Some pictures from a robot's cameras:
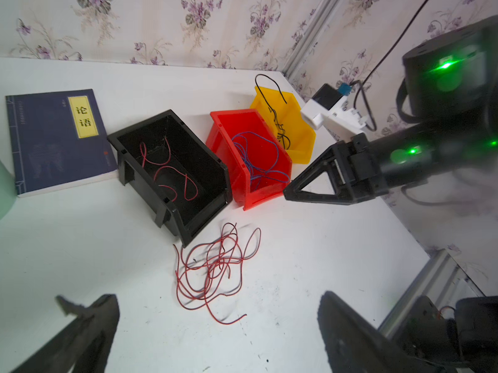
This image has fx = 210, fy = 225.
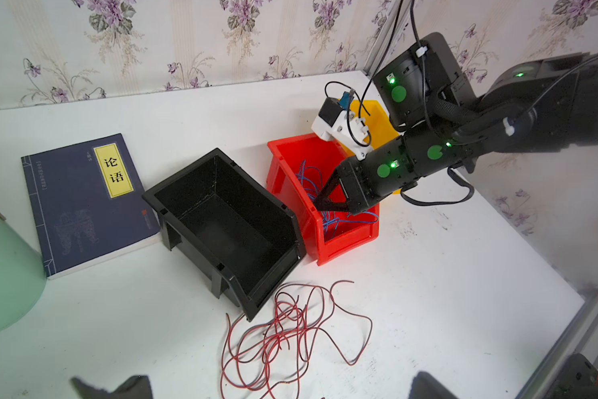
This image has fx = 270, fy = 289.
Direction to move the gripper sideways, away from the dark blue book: right.
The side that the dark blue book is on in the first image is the left.
